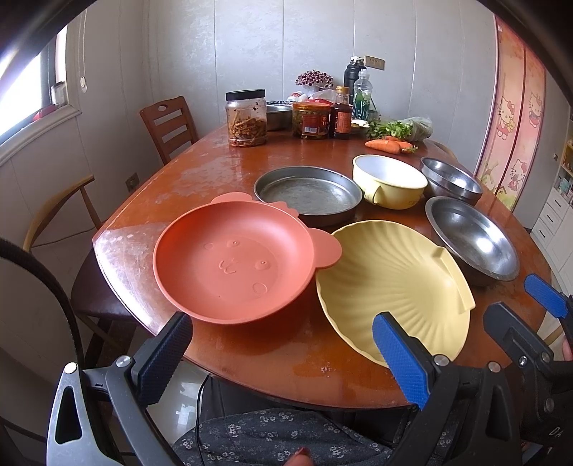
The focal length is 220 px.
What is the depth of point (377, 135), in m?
0.54
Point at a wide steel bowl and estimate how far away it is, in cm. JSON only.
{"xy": [446, 180], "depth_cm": 22.9}
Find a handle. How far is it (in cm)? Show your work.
Location: (327, 246)
Edges: (314, 248), (340, 243)
Size in the image = √((340 − 314)² + (248 − 243)²) = 26 px
True size ≈ 2.2 cm
Distance from the camera = focal length × true size ÷ size in the image = 220 × 2.2 ÷ 26 = 18.6 cm
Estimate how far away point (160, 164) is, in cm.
129.7
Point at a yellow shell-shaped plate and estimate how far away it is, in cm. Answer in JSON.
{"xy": [390, 267], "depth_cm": 19.4}
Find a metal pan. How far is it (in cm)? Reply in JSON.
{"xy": [325, 198], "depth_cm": 29.1}
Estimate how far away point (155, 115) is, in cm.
83.7
